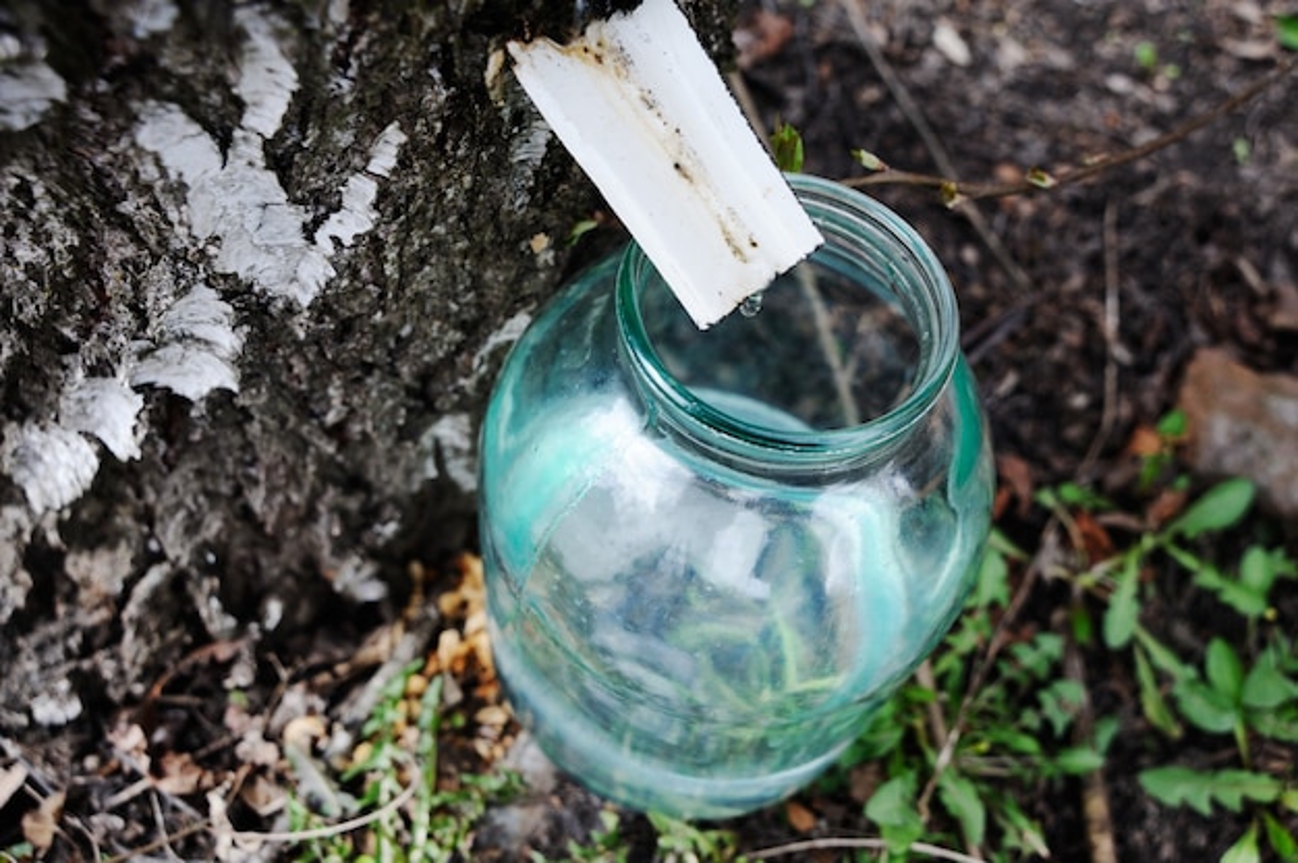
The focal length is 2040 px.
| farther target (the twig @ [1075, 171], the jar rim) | twig |
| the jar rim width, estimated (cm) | 8 |
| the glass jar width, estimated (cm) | 15 |
